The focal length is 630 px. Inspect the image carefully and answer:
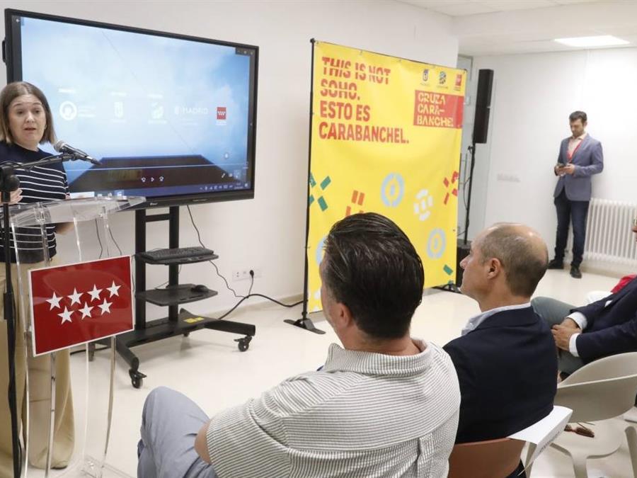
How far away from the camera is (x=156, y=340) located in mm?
3933

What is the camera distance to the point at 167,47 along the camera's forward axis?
348cm

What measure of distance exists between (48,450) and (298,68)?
11.3ft

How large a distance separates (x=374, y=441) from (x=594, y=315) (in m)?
2.06

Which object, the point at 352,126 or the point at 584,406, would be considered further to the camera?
the point at 352,126

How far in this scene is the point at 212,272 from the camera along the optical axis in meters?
4.46

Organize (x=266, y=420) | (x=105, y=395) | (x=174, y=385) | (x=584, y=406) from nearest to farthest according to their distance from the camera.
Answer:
(x=266, y=420) < (x=584, y=406) < (x=105, y=395) < (x=174, y=385)

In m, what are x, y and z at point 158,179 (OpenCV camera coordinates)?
(-0.91, -0.34, 3.57)

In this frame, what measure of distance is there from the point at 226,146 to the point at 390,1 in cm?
234

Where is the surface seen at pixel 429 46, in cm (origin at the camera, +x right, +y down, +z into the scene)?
(101, -176, 580)

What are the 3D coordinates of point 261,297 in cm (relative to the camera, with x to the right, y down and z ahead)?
(-44, 45, 483)

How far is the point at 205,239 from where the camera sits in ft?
14.3

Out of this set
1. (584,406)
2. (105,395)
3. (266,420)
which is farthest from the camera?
(105,395)

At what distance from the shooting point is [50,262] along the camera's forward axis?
204 centimetres

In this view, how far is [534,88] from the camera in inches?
282

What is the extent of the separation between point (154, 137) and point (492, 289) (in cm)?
230

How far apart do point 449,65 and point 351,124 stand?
2.10 m

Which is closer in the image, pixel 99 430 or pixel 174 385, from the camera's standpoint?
pixel 99 430

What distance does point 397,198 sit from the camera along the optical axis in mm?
4998

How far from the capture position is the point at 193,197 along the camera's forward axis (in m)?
3.75

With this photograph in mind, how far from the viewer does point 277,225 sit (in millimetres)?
4823

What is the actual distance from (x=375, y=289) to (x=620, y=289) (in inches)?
86.7

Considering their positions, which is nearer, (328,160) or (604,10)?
(328,160)
